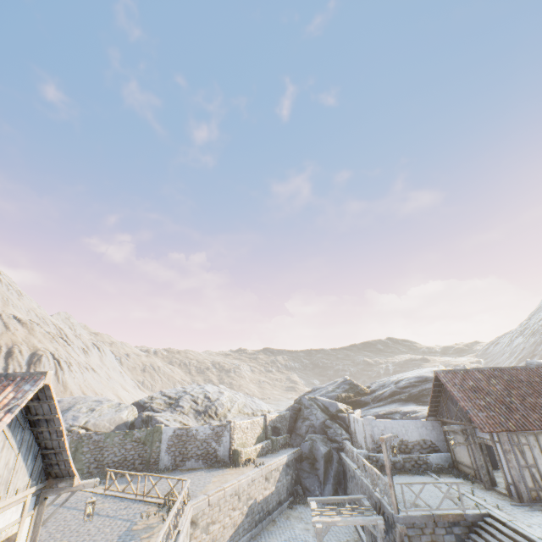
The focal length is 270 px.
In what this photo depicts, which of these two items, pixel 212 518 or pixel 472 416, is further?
pixel 212 518

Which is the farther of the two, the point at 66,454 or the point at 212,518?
the point at 212,518

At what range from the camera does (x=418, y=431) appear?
19.1 m

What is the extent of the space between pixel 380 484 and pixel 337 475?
9152 mm

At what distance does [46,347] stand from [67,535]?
5186 cm

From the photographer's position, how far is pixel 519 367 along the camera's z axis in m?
17.2

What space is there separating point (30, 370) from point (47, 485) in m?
48.0

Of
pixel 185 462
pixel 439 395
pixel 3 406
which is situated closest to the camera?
pixel 3 406

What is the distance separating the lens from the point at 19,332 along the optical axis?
51.3m

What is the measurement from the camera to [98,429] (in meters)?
23.8

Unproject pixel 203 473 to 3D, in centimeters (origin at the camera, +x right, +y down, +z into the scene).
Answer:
(-498, 1502, 2006)

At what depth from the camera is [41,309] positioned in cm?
7881

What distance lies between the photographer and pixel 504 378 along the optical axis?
653 inches

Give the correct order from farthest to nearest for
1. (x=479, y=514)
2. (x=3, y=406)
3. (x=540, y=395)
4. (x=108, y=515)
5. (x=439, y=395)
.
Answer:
1. (x=439, y=395)
2. (x=540, y=395)
3. (x=108, y=515)
4. (x=479, y=514)
5. (x=3, y=406)

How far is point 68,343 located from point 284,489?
61797 millimetres

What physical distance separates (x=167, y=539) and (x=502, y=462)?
1585 cm

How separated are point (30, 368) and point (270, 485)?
1763 inches

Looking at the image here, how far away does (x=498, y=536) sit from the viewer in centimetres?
1071

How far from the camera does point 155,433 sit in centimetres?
2230

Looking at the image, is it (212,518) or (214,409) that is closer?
(212,518)

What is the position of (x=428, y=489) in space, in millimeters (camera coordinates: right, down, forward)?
(8692, 12001, 14914)

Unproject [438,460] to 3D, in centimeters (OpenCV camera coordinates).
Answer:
(1105, 1251, 1791)

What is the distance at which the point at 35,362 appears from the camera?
148 feet
